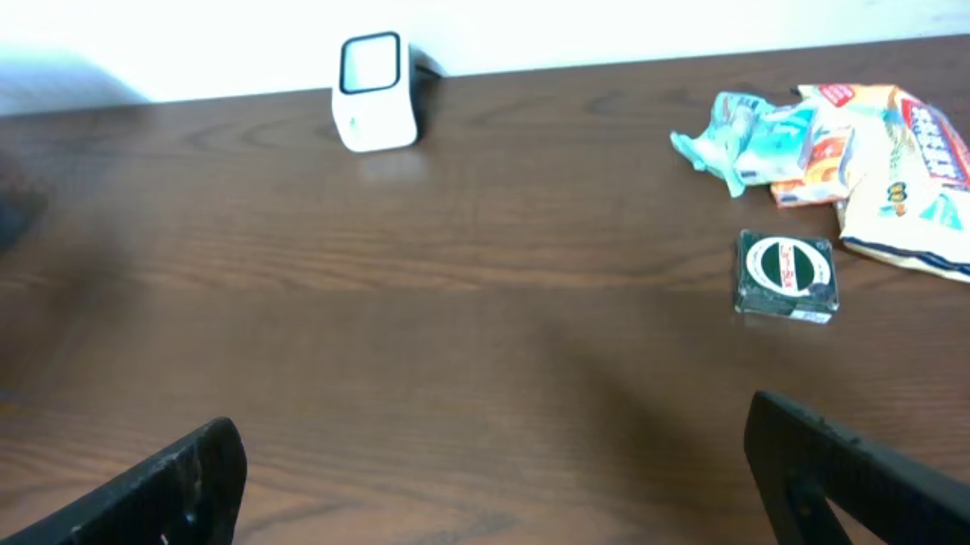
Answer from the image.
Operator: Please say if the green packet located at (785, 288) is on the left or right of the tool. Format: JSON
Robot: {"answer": "right"}
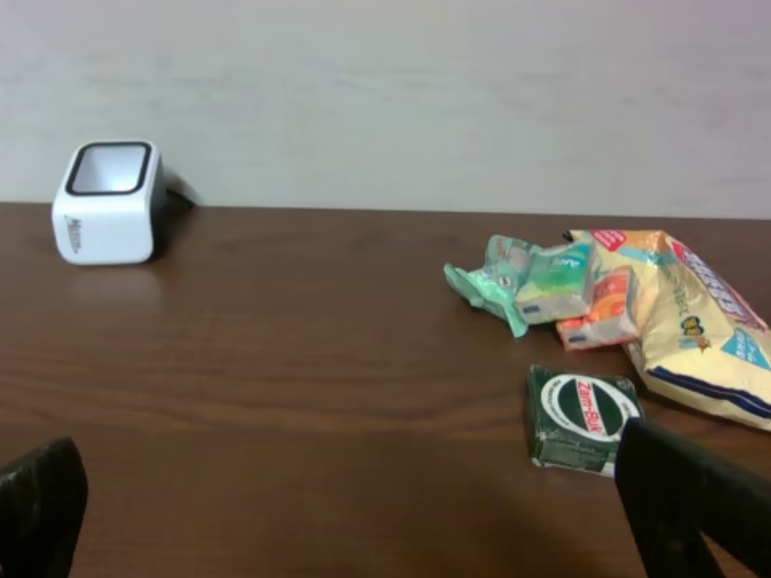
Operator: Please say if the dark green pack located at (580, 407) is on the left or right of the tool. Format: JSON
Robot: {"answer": "right"}
